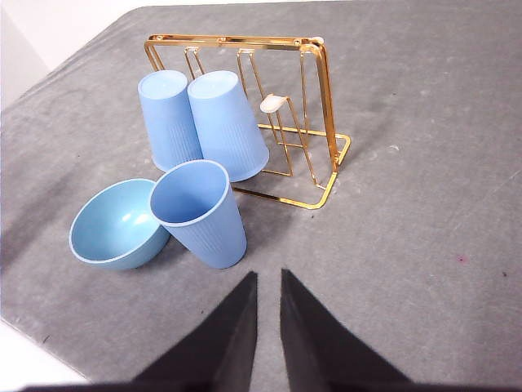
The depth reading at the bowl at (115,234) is 46.7 cm.
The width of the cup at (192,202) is 7.2 cm.
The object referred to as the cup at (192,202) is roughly 11.6 cm long.
